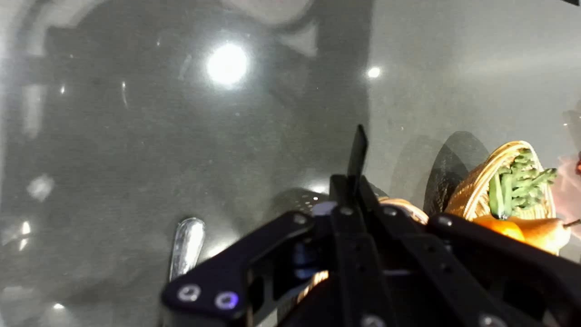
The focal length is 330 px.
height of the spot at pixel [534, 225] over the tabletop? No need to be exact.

Measured up from the tabletop, the spot at pixel [534, 225] is at 0.09 meters.

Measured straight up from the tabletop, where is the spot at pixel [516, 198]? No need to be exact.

The spot at pixel [516, 198] is 0.08 meters above the tabletop.

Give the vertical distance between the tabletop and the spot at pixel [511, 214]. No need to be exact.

Relative to the tabletop, the height of the spot at pixel [511, 214] is 0.07 meters.

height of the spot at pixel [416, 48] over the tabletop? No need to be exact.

Relative to the tabletop, the height of the spot at pixel [416, 48] is 0.00 meters.

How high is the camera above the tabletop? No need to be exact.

The camera is 0.24 meters above the tabletop.

